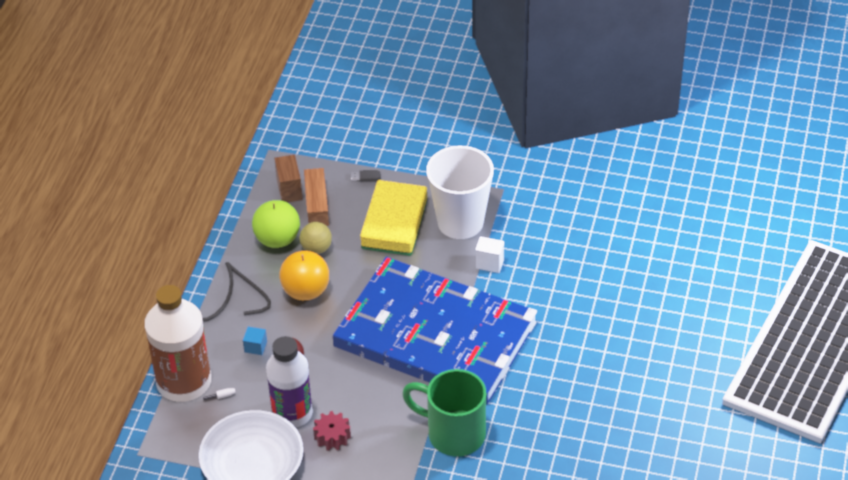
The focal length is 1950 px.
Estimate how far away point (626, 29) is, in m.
2.624
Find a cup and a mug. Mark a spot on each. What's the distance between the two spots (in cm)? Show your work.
Cup: at (460, 189), depth ≈ 264.2 cm
Mug: at (453, 411), depth ≈ 242.3 cm
Difference across the image ≈ 28.2 cm
Depth difference = 264.2 - 242.3 = 21.9 cm
Distance = √(difference across the image² + depth difference²) = √(28.2² + 21.9²) = 35.7 cm
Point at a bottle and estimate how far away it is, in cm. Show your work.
Pixel: (177, 346)
Opposite edges: (149, 347), (204, 338)
Span in the image = √((204 - 149)² + (347 - 338)²) = 56 px
Actual span ≈ 6.8 cm
Distance = focal length × actual span / span in the image = 1950 × 6.8 / 56 = 236.8 cm
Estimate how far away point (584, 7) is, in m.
2.573
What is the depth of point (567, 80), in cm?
266.3
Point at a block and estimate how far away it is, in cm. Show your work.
Pixel: (288, 178)
Opposite edges: (284, 156), (292, 201)
Span in the image = √((292 - 284)² + (201 - 156)²) = 46 px
Actual span ≈ 6.2 cm
Distance = focal length × actual span / span in the image = 1950 × 6.2 / 46 = 262.8 cm
